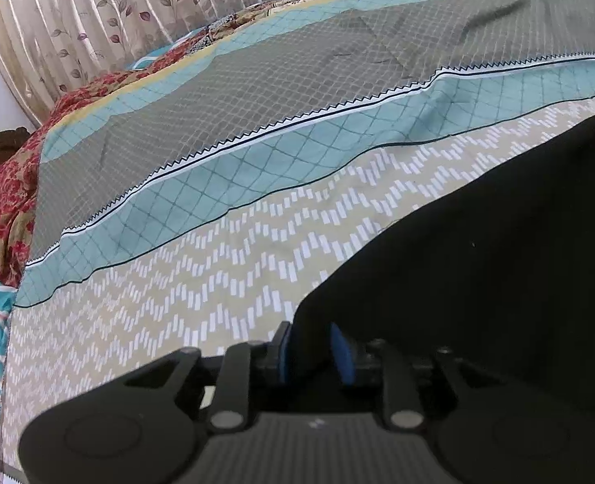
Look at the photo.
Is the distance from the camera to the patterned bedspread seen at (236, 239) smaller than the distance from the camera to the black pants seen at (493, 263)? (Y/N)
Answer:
N
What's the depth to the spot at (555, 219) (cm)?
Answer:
Approximately 12.8 cm.
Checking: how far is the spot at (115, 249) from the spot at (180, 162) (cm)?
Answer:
~13.3 cm
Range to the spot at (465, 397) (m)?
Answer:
0.060 m or so.
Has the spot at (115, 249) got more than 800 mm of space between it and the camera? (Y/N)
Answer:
N
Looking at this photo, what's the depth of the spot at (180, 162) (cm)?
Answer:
The depth is 33.4 cm.
